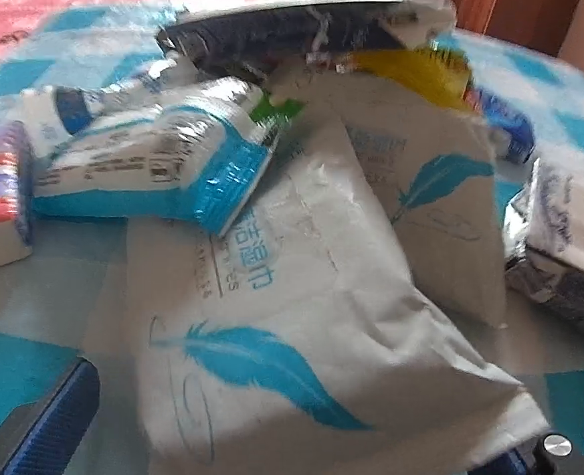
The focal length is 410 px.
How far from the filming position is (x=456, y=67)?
0.175 meters

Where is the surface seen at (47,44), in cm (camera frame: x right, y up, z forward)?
(-20.3, 16.5, 27.4)

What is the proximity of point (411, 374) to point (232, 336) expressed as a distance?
42 millimetres

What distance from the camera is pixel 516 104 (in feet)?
0.893

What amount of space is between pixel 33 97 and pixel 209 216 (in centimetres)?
11.8

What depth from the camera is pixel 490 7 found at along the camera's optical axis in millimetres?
1172

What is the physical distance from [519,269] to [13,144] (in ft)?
0.725

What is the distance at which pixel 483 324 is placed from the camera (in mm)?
144

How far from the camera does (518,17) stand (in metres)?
1.129

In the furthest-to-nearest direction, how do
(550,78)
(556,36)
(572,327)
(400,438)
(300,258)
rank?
1. (556,36)
2. (550,78)
3. (572,327)
4. (300,258)
5. (400,438)

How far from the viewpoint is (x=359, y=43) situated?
15.2 centimetres

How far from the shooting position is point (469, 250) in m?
0.138

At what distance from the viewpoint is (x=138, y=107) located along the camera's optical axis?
16.3cm

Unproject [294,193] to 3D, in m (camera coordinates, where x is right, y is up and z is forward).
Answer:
(0.001, 0.013, 0.118)

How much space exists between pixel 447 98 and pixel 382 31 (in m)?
0.045

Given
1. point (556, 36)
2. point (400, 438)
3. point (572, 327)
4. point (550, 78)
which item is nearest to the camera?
point (400, 438)

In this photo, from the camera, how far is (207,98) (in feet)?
0.440

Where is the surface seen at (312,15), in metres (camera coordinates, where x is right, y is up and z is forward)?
(0.010, 0.093, 0.154)

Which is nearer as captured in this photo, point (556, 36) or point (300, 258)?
point (300, 258)

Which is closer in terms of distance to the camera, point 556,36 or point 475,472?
point 475,472

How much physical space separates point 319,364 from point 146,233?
0.254 feet

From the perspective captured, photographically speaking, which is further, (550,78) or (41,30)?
(550,78)
